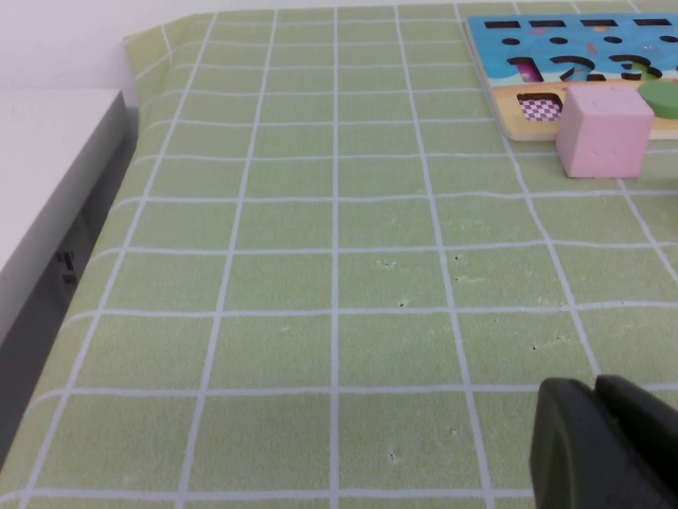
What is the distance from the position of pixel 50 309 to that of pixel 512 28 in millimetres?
412

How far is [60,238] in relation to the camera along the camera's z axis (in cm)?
44.1

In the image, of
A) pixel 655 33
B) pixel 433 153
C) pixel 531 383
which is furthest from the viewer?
pixel 655 33

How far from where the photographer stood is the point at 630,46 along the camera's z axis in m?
0.46

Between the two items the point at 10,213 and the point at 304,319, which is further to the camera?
the point at 10,213

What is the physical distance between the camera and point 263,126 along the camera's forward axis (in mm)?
396

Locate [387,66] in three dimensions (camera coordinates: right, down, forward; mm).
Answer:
(32, -139, 461)

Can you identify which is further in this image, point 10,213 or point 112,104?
point 112,104

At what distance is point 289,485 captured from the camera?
0.21 meters

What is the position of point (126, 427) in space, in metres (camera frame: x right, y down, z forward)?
(-0.076, 0.059, 0.228)

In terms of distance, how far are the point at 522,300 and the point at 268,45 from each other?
316 millimetres

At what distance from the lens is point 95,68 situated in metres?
0.59

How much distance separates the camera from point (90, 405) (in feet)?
0.77

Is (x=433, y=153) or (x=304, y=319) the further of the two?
(x=433, y=153)

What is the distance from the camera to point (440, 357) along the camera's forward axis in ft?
0.82

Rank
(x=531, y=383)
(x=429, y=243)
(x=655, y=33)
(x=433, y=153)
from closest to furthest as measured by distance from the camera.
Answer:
(x=531, y=383) < (x=429, y=243) < (x=433, y=153) < (x=655, y=33)

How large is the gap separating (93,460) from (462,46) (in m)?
0.39

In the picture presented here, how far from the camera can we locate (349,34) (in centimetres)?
50.8

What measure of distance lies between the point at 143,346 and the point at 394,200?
14.5 centimetres

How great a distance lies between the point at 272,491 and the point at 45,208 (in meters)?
0.30

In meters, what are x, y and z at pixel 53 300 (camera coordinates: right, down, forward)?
(-0.221, 0.031, 0.499)

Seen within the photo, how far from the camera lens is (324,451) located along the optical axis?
22.0cm

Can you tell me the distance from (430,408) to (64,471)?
12.6 cm
